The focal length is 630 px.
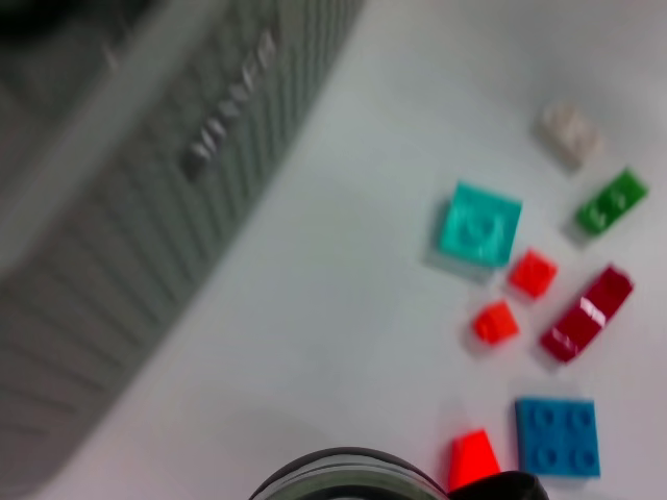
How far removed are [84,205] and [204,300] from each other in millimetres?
134

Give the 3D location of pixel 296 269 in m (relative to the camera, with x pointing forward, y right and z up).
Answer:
(0.289, -0.014, -0.007)

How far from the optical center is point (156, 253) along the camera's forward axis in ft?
0.675

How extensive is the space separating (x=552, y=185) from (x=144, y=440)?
22.0 centimetres

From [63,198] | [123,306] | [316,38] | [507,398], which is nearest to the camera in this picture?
[63,198]

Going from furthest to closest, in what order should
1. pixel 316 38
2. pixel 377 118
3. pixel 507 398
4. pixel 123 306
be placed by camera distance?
pixel 377 118
pixel 507 398
pixel 316 38
pixel 123 306

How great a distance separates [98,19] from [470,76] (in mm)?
188

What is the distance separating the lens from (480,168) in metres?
0.310

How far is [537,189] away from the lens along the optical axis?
31.0 centimetres

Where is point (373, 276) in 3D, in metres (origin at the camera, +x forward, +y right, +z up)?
(0.291, 0.021, -0.010)

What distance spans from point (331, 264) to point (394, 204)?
0.042 metres

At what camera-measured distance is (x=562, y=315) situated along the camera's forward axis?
29.2 cm

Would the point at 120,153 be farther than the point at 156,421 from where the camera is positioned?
No

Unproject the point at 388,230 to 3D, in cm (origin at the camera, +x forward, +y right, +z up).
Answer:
(29.8, 2.9, 1.1)

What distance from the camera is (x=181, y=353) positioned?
27.4cm

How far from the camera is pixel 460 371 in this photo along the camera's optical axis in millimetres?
281

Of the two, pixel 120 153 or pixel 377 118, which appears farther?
pixel 377 118

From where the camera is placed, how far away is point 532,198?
308 mm

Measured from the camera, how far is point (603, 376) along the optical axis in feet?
0.937

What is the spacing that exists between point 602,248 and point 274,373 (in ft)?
0.542

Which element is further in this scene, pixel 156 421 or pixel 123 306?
pixel 156 421

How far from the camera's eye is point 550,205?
0.308 meters

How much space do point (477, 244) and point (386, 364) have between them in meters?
0.069
